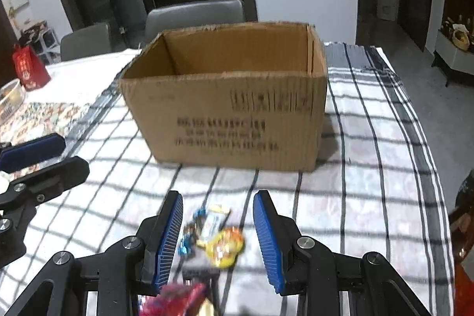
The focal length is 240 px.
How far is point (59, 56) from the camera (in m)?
1.76
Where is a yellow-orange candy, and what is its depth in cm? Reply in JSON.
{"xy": [224, 246], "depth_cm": 23.7}
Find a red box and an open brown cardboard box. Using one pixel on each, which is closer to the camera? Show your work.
Red box: pixel (29, 66), depth ≈ 70.6 cm
Open brown cardboard box: pixel (234, 113), depth ≈ 25.1 cm
Compare the depths: 25.1 < 70.6
Answer: open brown cardboard box
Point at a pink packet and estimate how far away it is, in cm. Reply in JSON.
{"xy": [175, 301], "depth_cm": 18.7}
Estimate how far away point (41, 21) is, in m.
1.64
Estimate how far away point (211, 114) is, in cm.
26.1
